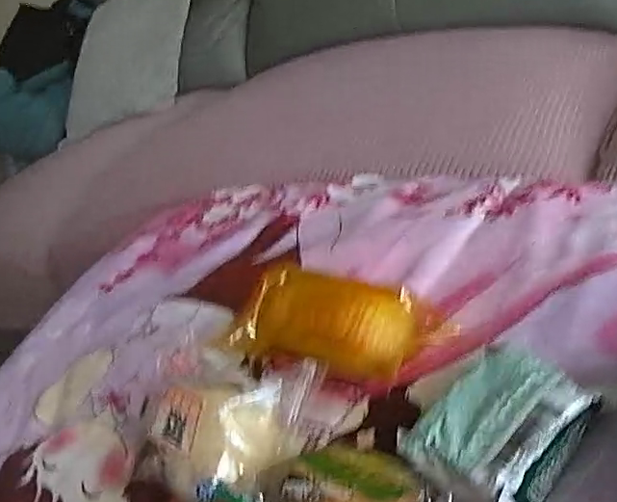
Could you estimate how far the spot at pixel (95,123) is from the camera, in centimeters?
roughly 132.6 centimeters
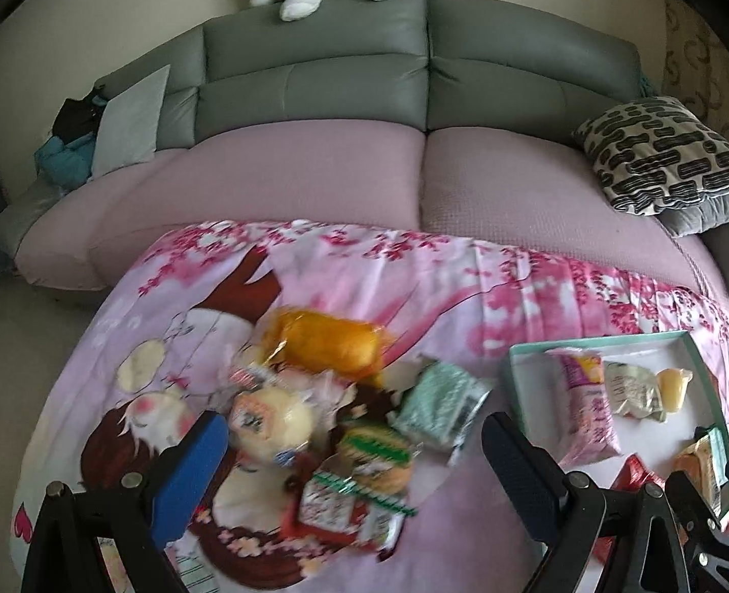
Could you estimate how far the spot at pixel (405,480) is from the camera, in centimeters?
roughly 17.0 centimeters
